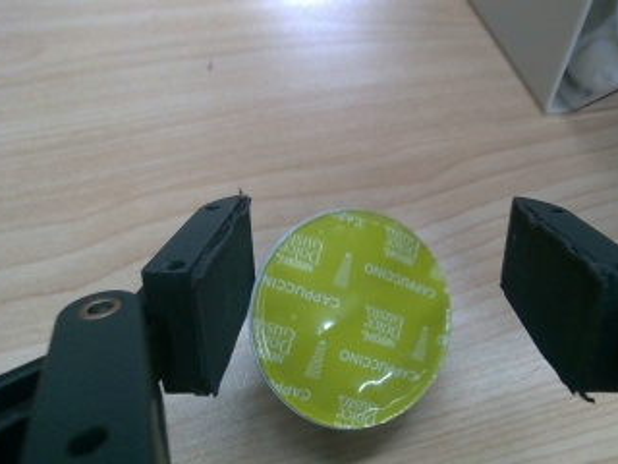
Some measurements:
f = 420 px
Operator: What's the actual width across the yellow-green coffee capsule located at column 350, row 319 (meters)? Tell me briefly.
Robot: The yellow-green coffee capsule located at column 350, row 319: about 0.050 meters.
Operator: How much distance separates the camera from the yellow-green coffee capsule located at column 350, row 319 (meters)? Tell me briefly.
Robot: The camera is 0.102 meters from the yellow-green coffee capsule located at column 350, row 319.
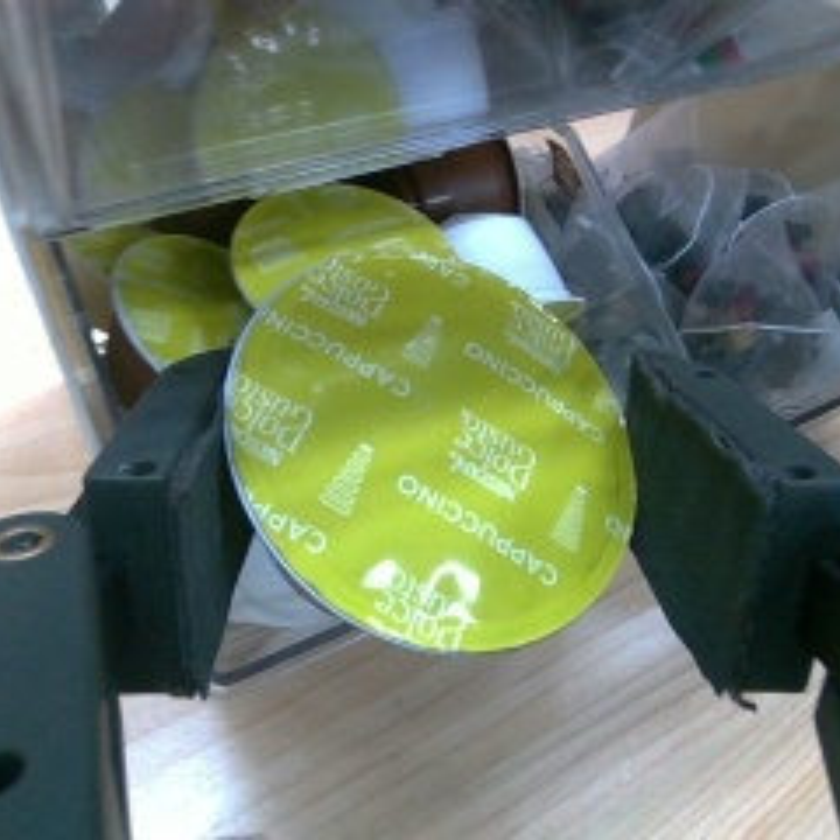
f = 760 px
Operator: What's the actual width across the green-lidded coffee capsule located at column 428, row 460 (meters)? Tell me briefly.
Robot: The green-lidded coffee capsule located at column 428, row 460: about 0.048 meters.
Operator: How much distance separates the camera from the green-lidded coffee capsule located at column 428, row 460 (meters)? Tell me briefly.
Robot: The camera is 0.082 meters from the green-lidded coffee capsule located at column 428, row 460.
